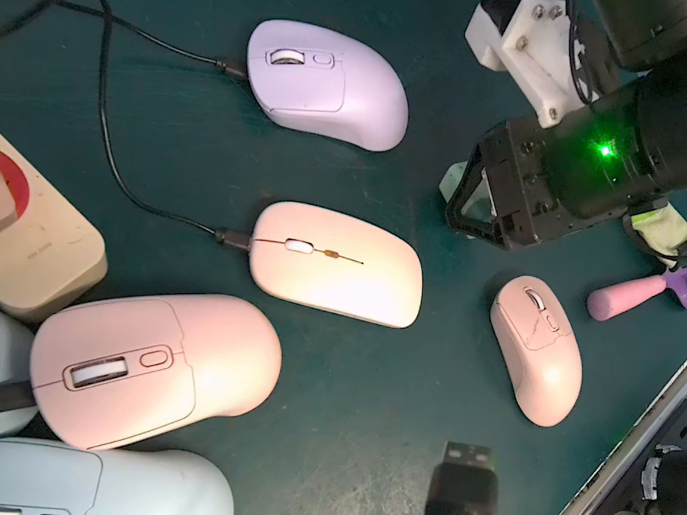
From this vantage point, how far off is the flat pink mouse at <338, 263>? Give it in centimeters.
29.5 cm.
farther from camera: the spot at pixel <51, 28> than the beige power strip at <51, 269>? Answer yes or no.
Yes.
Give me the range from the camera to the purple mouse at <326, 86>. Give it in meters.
Somewhere near 0.316 m.
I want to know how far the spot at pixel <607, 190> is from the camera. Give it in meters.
About 0.235 m from the camera.
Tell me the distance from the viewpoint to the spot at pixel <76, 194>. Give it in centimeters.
It's about 27.8 cm away.
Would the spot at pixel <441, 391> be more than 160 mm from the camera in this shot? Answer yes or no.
Yes.
